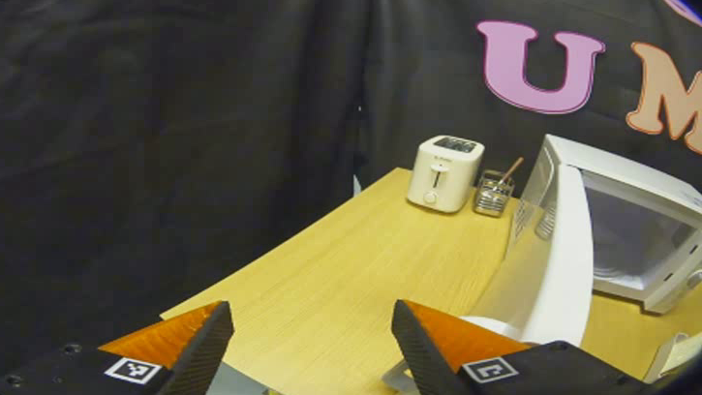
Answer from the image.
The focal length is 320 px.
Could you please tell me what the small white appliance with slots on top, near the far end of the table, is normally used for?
Toasting bread

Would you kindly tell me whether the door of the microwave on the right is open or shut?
The microwave door is open.

What's nearer the camera in this picture, point x=132, y=41 or the white toaster seen at x=444, y=171? Tell me briefly.
Point x=132, y=41 sits closer.

Give the depth of point x=493, y=17 relative to the camera. Give it in cm. Tell me briefly.
Somewhere near 61.4 cm.

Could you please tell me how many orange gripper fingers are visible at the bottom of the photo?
There are two orange gripper fingers visible.

What distance separates point x=525, y=75 from the white toaster seen at x=444, y=171 in cm? Tell me briefly.
Estimated: 37.9 cm.

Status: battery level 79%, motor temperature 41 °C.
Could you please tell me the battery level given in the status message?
The battery level is 79%.

depth from camera for point x=525, y=75
Give it in cm. Tell me briefly.
It's roughly 63.1 cm from the lens.

